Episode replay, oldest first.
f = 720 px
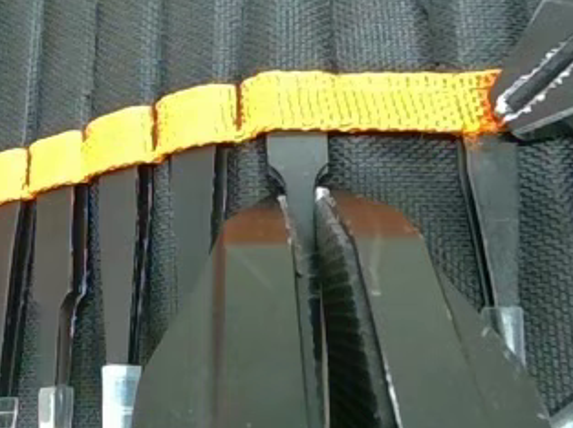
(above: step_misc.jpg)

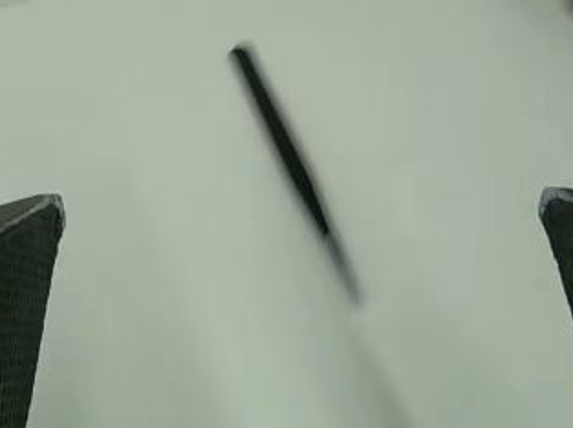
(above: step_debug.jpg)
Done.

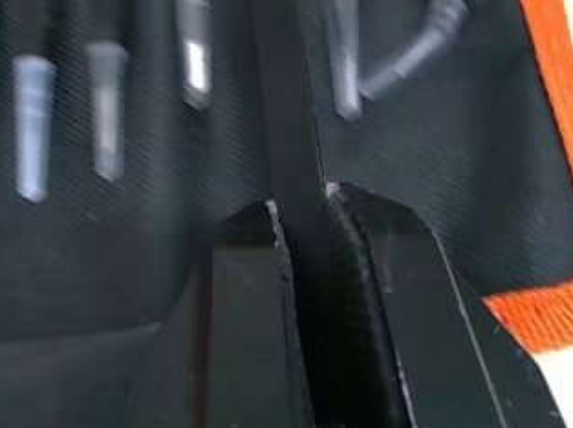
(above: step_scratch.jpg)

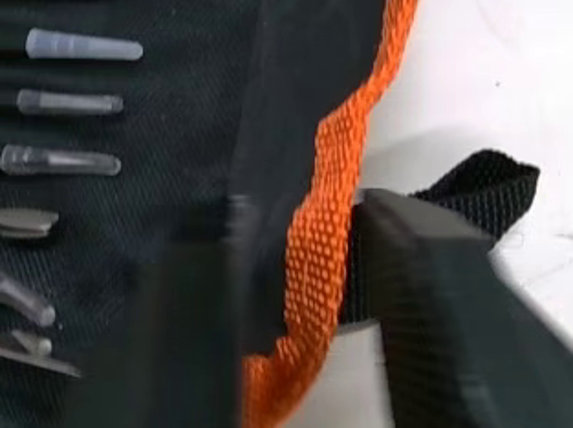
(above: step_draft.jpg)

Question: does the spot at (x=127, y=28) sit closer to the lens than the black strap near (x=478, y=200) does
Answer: No

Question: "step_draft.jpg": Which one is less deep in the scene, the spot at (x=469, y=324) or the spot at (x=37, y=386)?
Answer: The spot at (x=469, y=324)

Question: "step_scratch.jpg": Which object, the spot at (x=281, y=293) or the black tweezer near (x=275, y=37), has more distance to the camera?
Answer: The black tweezer near (x=275, y=37)

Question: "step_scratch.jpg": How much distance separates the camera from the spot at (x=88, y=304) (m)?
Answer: 0.125 m

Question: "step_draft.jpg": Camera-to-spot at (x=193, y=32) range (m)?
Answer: 0.148 m

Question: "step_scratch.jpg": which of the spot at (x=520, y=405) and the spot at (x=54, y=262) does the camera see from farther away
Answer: The spot at (x=54, y=262)

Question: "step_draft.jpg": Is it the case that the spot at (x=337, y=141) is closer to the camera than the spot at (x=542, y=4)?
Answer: Yes

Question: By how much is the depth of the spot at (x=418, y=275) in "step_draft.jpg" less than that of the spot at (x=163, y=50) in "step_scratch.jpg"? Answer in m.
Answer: 0.057 m

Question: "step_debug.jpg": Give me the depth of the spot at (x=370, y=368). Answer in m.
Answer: 0.178 m

